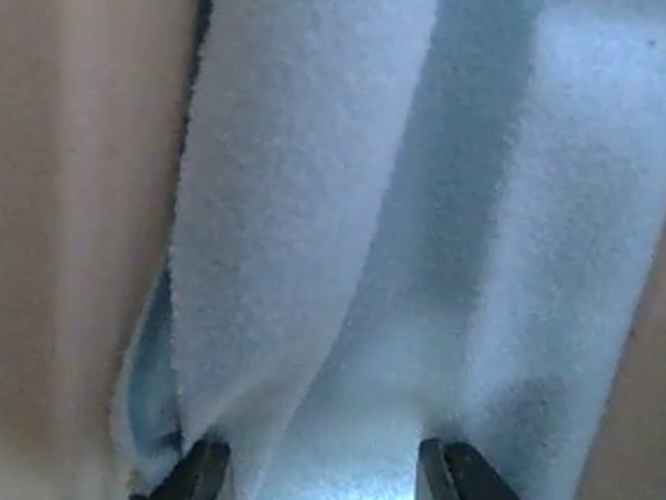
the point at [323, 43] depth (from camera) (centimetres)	7.6
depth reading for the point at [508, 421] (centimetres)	9.2
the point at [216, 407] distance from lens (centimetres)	9.3
